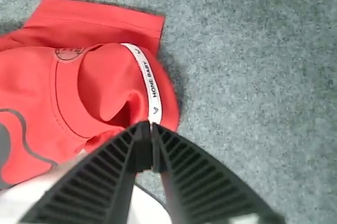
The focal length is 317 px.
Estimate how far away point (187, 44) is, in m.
0.253
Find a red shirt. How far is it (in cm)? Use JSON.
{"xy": [30, 89], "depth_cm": 21.8}
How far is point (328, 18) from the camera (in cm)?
23.8
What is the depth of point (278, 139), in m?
0.248
